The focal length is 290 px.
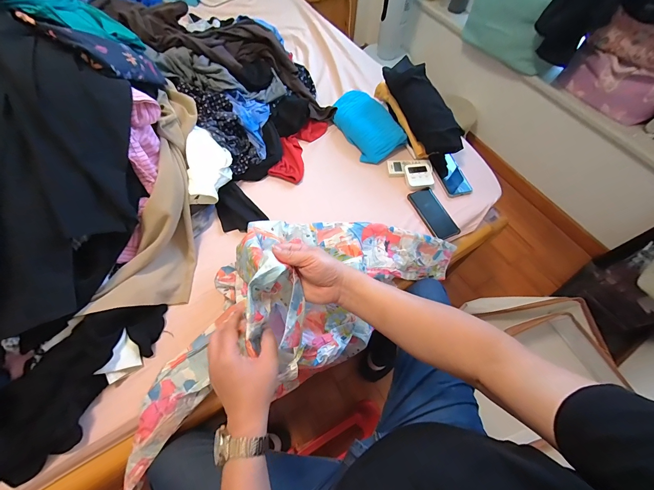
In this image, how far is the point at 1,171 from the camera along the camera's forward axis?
1.460 feet

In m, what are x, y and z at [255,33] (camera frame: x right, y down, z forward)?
(-0.226, -0.671, 0.919)

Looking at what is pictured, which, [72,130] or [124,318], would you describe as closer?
[72,130]

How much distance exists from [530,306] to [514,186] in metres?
0.713

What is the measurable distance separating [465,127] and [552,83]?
425 mm

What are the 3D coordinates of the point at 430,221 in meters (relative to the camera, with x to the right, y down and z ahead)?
(0.278, -0.063, 0.779)

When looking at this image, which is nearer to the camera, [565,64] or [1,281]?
[1,281]

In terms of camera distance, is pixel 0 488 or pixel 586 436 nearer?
pixel 586 436

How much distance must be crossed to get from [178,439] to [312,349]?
33.6cm

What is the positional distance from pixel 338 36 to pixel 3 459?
1553mm

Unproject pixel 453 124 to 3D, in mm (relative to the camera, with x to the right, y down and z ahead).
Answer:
(354, -335, 810)

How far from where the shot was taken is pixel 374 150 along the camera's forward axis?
2.869ft

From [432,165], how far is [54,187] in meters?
0.876

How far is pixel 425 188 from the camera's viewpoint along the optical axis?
830 millimetres

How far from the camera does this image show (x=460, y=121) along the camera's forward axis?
1.590 meters

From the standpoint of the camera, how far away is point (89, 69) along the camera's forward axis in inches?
21.44

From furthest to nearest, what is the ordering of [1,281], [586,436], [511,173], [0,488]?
[511,173]
[0,488]
[1,281]
[586,436]

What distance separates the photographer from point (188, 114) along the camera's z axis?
747mm

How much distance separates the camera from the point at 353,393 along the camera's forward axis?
105.1 cm

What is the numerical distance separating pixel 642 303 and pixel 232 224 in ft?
4.417

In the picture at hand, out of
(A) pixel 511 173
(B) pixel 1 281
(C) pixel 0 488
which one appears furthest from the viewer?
(A) pixel 511 173

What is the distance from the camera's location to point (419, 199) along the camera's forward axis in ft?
2.679

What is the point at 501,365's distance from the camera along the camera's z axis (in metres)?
0.346
